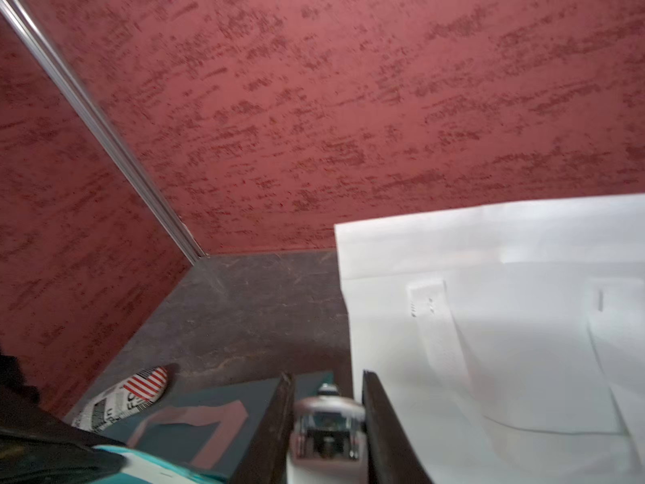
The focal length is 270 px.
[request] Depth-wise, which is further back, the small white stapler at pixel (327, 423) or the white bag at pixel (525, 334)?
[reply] I'd go with the white bag.
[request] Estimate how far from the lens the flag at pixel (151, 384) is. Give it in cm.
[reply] Estimated at 47.1 cm.
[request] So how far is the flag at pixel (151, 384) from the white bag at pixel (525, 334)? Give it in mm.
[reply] Looks like 545 mm.
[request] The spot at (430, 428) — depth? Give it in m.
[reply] It's about 0.210 m away.
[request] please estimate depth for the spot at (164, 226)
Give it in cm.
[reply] It's roughly 77.1 cm from the lens.
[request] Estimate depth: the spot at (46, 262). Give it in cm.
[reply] Its depth is about 54.7 cm.
